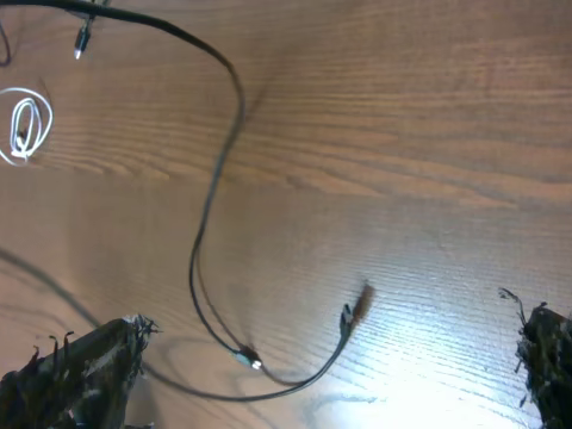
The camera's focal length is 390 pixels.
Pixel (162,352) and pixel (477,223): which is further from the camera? Pixel (162,352).
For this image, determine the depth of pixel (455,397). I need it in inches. 11.9 in.
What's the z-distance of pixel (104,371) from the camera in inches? 3.4 in.
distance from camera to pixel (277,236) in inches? 15.6 in.
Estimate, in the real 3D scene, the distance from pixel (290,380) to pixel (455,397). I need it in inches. 6.4 in.
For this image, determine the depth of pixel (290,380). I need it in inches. 15.4 in.
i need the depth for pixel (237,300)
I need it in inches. 16.9 in.
